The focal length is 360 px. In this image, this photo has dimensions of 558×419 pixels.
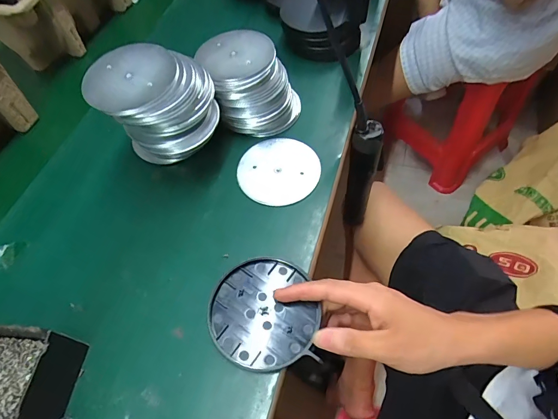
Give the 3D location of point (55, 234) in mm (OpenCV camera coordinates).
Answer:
(-240, 27, 388)

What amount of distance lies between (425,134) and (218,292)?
0.987 metres

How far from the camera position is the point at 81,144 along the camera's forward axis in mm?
453

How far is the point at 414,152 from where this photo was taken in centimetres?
121.8

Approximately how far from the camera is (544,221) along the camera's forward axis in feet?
3.017

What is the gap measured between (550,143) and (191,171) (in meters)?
1.057

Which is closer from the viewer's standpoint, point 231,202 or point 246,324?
point 246,324

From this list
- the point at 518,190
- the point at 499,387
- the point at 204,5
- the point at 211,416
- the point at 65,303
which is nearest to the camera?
the point at 211,416

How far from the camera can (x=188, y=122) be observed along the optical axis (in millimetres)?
362

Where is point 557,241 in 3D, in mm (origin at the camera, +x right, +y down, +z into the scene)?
(598, 70, 775)

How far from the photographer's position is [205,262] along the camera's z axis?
0.357 m

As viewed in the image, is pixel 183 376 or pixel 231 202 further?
pixel 231 202

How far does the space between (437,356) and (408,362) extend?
25mm

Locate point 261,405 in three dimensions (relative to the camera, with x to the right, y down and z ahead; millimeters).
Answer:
(-14, 159, 293)

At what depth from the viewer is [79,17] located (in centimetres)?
55.9

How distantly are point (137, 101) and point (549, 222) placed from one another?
1017 mm

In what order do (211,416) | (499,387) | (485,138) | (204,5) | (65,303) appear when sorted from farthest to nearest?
(485,138) → (204,5) → (499,387) → (65,303) → (211,416)

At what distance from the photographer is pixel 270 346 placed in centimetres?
31.2

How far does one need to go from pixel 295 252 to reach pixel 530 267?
2.039 feet

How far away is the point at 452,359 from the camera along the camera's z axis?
0.298 meters

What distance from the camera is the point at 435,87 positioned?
908 millimetres

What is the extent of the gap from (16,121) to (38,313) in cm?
27.2

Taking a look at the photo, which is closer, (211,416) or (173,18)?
(211,416)
